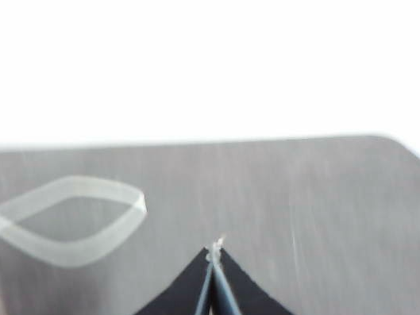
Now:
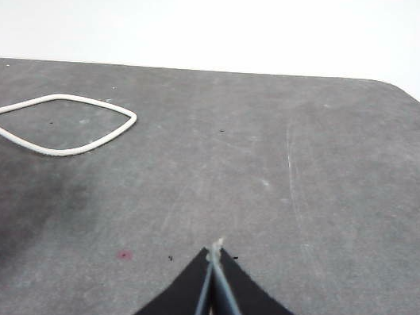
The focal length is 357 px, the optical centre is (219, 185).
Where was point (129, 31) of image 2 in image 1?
[134, 109]
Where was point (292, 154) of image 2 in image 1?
[296, 235]
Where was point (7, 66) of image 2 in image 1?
[21, 151]
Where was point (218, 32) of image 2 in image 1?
[218, 103]
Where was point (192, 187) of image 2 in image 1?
hidden
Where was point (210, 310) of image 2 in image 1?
on the gripper
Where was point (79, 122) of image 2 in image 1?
[91, 215]
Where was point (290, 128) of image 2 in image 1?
[293, 202]
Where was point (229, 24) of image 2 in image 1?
[228, 95]
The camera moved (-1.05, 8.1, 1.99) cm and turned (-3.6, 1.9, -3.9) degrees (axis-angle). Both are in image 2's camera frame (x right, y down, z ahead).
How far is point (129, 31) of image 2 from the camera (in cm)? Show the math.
In image 1: (134, 109)
Lens distortion: small
Corrected for the turn = (134, 109) rotated by (3.6, -1.9, 3.9) degrees = (126, 78)
Shift in y = 78 - 31 = 47 px
Pixels from centre = 78 - 185 = -107 px
Depth = (focal length · move down - pixels from centre · move ahead) / shift = (357 · 8.1 - (-107) · 1.99) / 47 = (2891.7 - (-212.93)) / 47 = 3104.63 / 47 = 66.1 cm
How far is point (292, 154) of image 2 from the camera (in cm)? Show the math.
In image 1: (296, 235)
Lens distortion: small
Corrected for the turn = (296, 235) rotated by (3.6, -1.9, 3.9) degrees = (280, 217)
Shift in y = 217 - 154 = 63 px
Pixels from centre = 217 - 185 = 32 px
Depth = (focal length · move down - pixels from centre · move ahead) / shift = (357 · 8.1 - 32 · 1.99) / 63 = (2891.7 - 63.68) / 63 = 2828.02 / 63 = 44.9 cm
